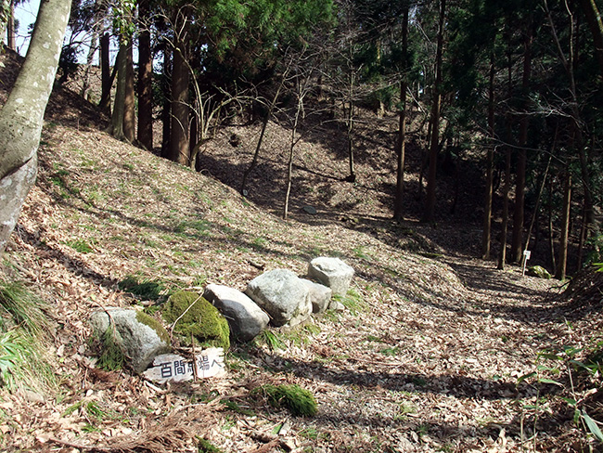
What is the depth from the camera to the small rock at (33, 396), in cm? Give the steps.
Edges: (23, 394), (44, 399)
Real size parallel to the image plane ~ 15.6 cm
Size in pixels = sqrt((44 - 23)**2 + (399 - 394)**2) = 22 px
Focal length ~ 420 px
Depth = focal length * real size / size in pixels = 420 * 15.6 / 22 = 297.8 cm
